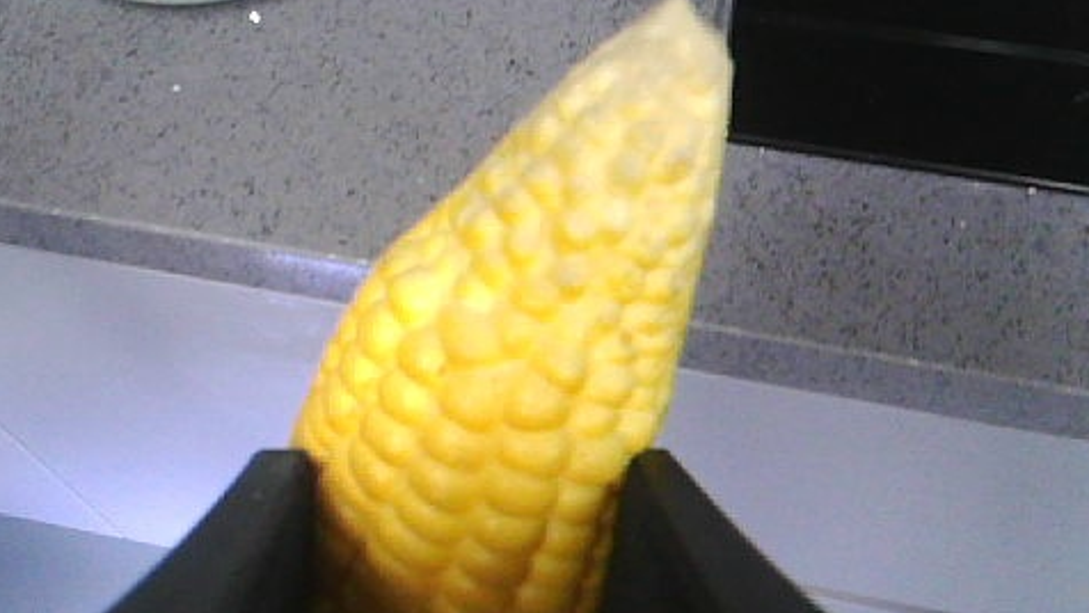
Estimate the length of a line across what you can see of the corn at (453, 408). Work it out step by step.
True size: about 3.2 cm
Edge pixels: (319, 371), (627, 457)
Apparent size = sqrt((627 - 319)^2 + (457 - 371)^2) = 320 px
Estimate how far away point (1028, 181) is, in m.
0.462
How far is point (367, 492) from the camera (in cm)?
10.6
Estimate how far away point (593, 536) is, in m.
0.110
